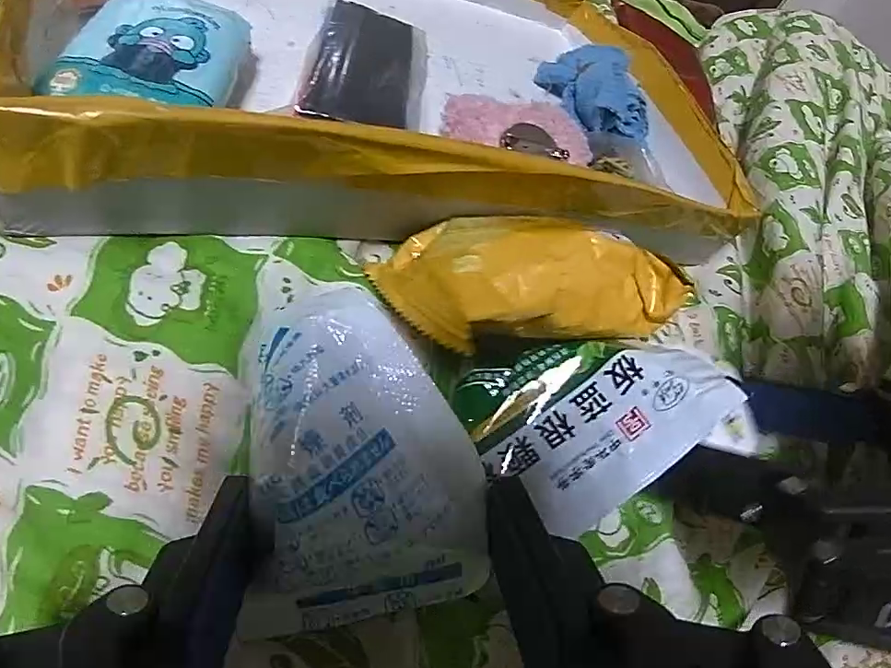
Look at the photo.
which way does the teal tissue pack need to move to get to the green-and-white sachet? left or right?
right

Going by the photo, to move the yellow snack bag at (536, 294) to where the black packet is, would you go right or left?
left

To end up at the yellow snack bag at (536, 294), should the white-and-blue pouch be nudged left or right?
right

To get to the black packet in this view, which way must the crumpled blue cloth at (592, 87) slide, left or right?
left

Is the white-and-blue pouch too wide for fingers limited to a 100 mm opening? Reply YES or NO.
NO

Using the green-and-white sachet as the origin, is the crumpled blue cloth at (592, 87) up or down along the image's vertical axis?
up

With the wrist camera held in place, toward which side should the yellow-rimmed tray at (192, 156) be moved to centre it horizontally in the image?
right

